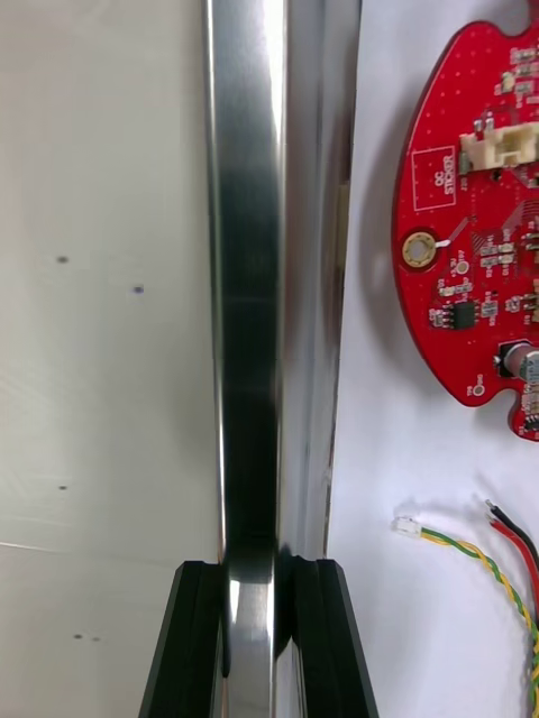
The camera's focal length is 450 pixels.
From the surface at <417, 28> to the round red circuit board at <472, 226> it is 40 millimetres.
Seen from the camera, the surface at <54, 565> lies at a depth of 137 millimetres.
From the viewpoint of this photo, the round red circuit board at <472, 226> is 91 millimetres away.
